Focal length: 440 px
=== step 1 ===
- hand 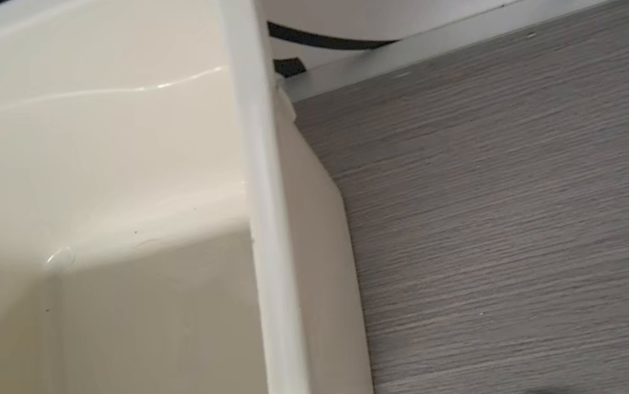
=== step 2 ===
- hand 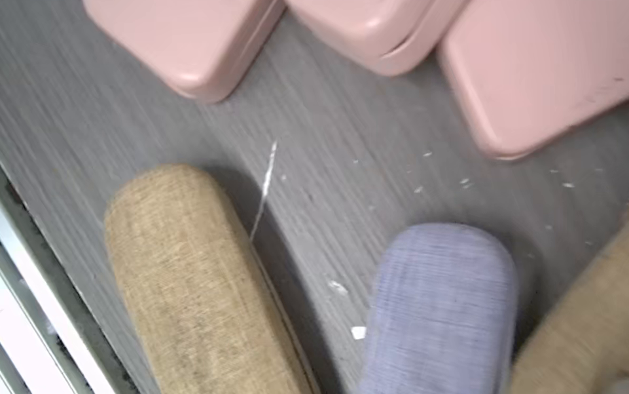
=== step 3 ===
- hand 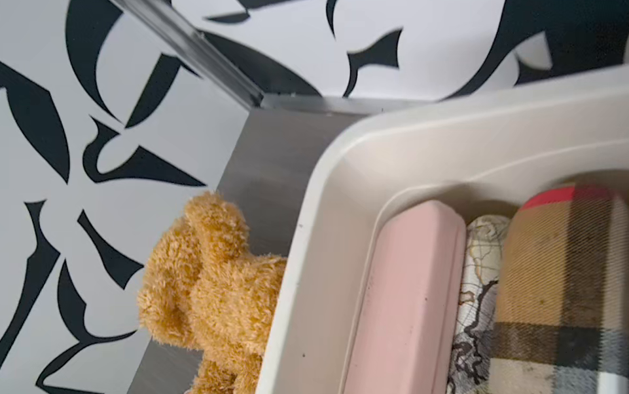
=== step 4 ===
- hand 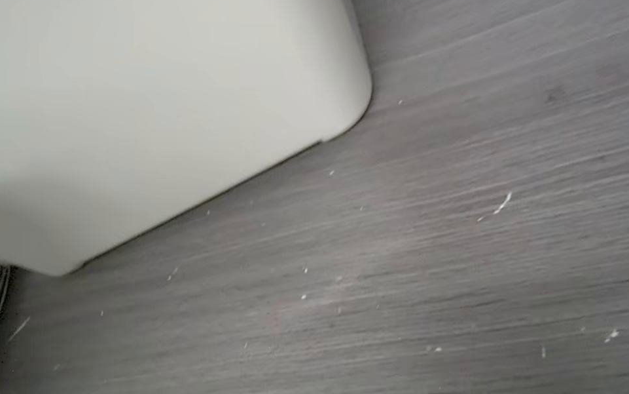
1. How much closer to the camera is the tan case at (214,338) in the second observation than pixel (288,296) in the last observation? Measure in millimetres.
46 millimetres.
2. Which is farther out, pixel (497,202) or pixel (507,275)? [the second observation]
Pixel (497,202).
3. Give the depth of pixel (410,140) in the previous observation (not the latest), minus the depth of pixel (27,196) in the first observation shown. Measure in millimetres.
-111 millimetres.
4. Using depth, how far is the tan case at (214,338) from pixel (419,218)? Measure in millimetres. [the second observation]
107 millimetres.
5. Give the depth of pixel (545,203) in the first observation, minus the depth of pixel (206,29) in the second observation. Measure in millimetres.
68 millimetres.
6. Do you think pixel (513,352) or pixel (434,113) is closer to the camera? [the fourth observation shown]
Pixel (513,352).
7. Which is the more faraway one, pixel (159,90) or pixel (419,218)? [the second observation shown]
Pixel (159,90).
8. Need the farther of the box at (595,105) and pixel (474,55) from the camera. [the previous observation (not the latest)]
Pixel (474,55).
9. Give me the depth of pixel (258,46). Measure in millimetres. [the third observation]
610 millimetres.
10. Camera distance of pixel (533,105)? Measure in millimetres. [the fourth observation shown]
217 millimetres.
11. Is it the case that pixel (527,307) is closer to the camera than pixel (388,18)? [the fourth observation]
Yep.
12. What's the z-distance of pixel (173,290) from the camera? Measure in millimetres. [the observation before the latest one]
465 millimetres.
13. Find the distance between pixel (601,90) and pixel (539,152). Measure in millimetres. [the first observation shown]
57 millimetres.
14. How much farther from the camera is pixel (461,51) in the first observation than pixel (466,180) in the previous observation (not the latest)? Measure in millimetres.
89 millimetres.
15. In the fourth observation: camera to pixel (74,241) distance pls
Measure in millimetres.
303 millimetres.
